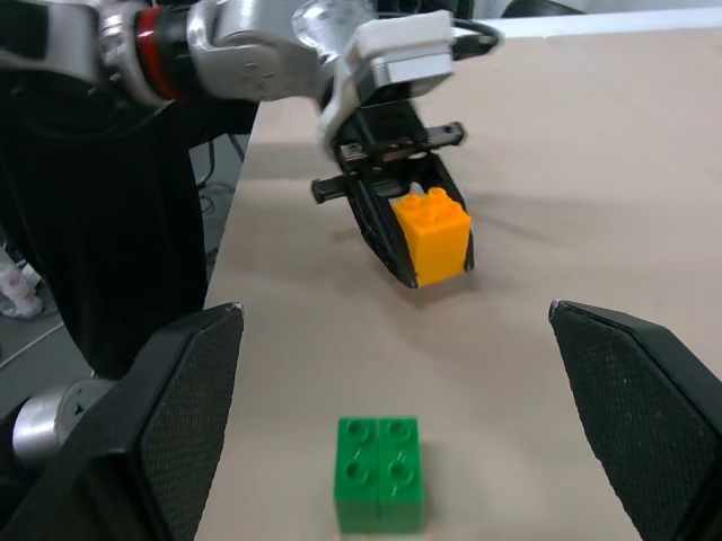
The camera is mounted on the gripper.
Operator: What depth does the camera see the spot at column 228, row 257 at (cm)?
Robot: 30.0 centimetres
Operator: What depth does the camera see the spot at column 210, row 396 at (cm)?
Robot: 7.9 centimetres
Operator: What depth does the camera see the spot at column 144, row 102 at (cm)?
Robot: 29.8 centimetres
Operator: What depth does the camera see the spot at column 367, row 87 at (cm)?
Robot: 21.3 centimetres
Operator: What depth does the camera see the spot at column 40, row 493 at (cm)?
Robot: 5.1 centimetres
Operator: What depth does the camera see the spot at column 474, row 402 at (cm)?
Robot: 20.6 centimetres
